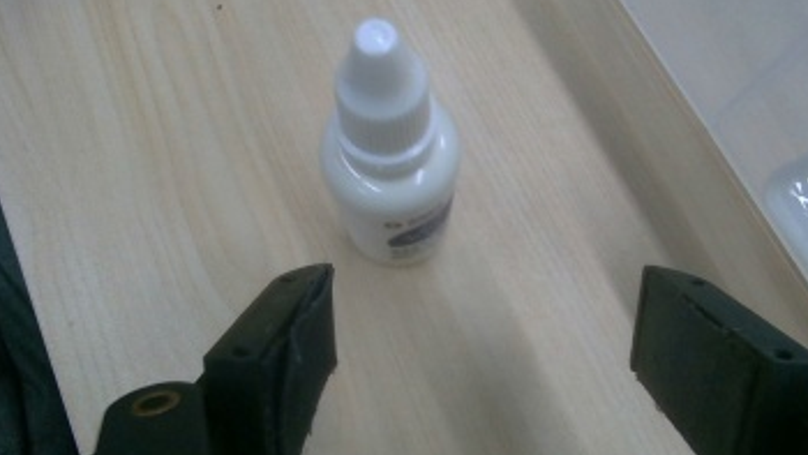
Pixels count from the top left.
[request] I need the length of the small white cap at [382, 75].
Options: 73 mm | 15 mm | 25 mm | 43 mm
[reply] 25 mm
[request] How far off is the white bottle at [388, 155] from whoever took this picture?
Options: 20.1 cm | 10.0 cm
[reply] 10.0 cm
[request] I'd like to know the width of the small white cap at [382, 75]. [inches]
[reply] 0.7 in
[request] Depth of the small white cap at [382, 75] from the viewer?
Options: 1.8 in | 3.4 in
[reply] 3.4 in
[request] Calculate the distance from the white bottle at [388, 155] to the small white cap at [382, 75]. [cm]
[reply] 1.8 cm
